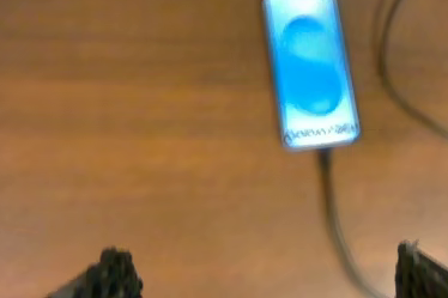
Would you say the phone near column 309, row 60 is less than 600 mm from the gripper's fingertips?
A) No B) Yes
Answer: B) Yes
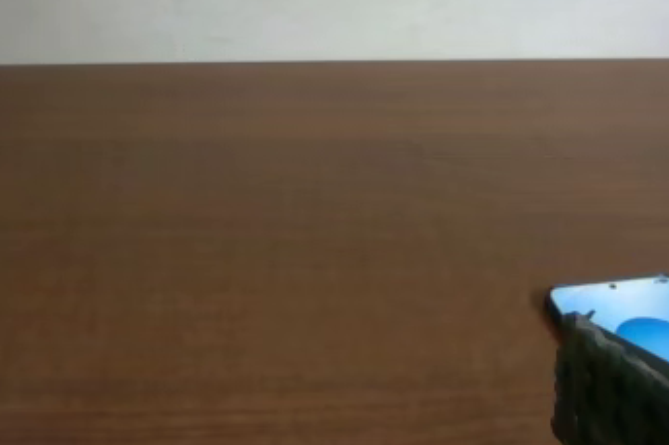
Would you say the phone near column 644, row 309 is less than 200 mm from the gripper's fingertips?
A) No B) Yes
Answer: A) No
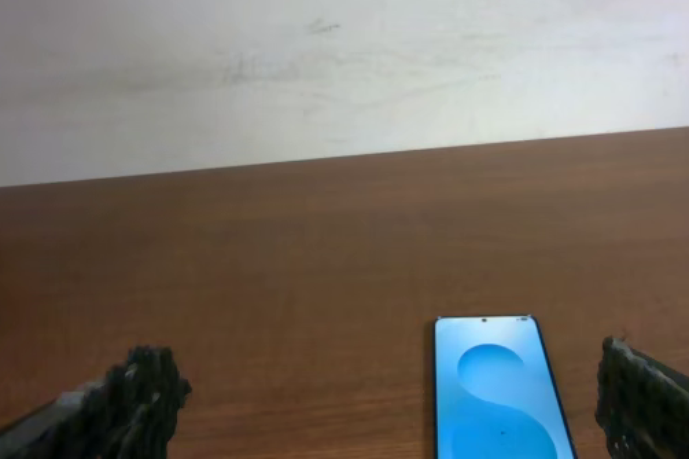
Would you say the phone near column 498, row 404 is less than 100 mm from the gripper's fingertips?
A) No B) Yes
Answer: A) No
